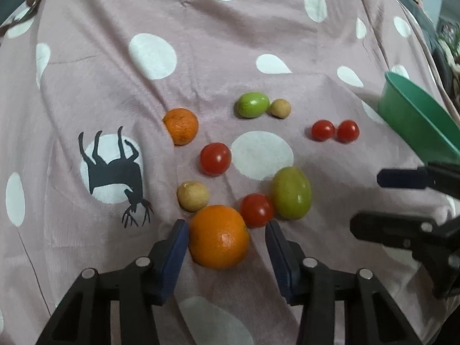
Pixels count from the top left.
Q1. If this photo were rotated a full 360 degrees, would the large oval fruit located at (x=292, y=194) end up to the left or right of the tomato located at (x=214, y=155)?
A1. right

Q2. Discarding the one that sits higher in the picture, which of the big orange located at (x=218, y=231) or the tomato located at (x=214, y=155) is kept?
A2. the big orange

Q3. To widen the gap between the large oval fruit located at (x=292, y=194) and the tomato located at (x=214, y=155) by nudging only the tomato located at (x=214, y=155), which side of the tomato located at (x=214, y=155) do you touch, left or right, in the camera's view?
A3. right

